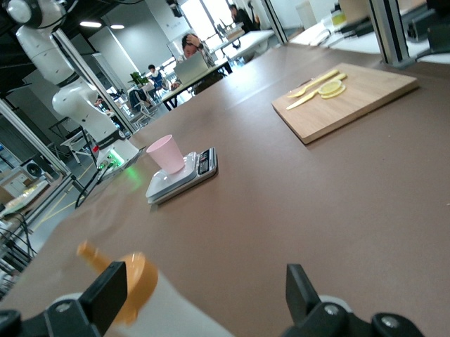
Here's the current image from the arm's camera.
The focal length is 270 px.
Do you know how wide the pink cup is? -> 2.6 inches.
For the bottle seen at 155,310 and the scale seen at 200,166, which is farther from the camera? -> The scale.
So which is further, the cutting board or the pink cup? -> The pink cup.
